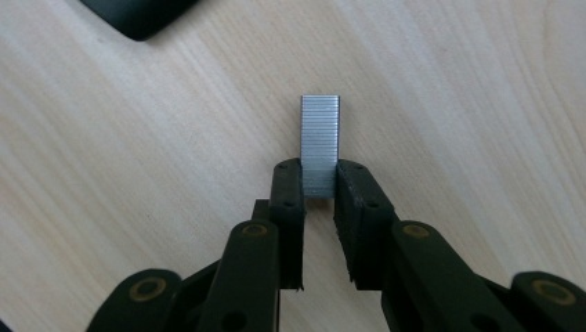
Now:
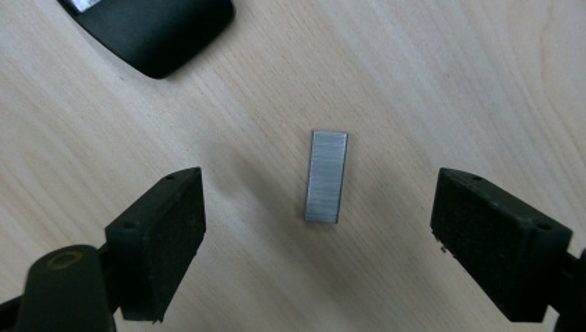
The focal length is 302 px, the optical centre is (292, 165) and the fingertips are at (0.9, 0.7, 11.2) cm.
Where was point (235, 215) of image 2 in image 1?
[217, 189]
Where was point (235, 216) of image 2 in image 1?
[217, 190]
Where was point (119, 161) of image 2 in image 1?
[97, 129]
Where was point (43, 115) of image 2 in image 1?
[14, 77]
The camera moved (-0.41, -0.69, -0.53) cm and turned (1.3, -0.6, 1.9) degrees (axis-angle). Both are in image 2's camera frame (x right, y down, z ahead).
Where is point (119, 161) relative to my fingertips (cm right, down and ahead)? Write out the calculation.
Match in image 1: (97, 129)
Lens distortion: small
With the camera's turn undone = (97, 129) rotated by (-1.3, 0.6, -1.9) degrees = (101, 143)
Parallax in x = 101 - 119 = -18 px
Pixels from centre = 101 - 292 = -191 px
Depth = (focal length × move right - pixels from centre × move ahead) / parallax = (302 × (-0.41) - (-191) × (-0.53)) / (-18) = (-123.82 - 101.23) / (-18) = -225.05 / (-18) = 12.5 cm
Right of the camera = (x - centre x) × depth / focal length = (119 - 292) × 12.5 / 302 = -7.2 cm
Down from the camera = (y - centre y) × depth / focal length = (161 - 165) × 12.5 / 302 = -0.2 cm
From the fingertips = (right, down, depth) - fingertips = (-7.2, -0.2, 12.5) - (0.9, 0.7, 11.2) = (-8.1, -0.9, 1.3) cm
Between the fingers? no
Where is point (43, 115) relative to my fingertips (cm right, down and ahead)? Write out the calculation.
Match in image 1: (14, 77)
Lens distortion: small
With the camera's turn undone = (14, 77) rotated by (-1.3, 0.6, -1.9) degrees = (19, 94)
Parallax in x = 19 - 43 = -24 px
Pixels from centre = 19 - 292 = -273 px
Depth = (focal length × move right - pixels from centre × move ahead) / parallax = (302 × (-0.41) - (-273) × (-0.53)) / (-24) = (-123.82 - 144.69) / (-24) = -268.51 / (-24) = 11.2 cm
Right of the camera ≈ -9.4 cm
Down from the camera ≈ -1.9 cm
From the fingertips = (right, down, depth) - fingertips = (-9.4, -1.9, 11.2) - (0.9, 0.7, 11.2) = (-10.3, -2.6, 0.0) cm
Between the fingers? no
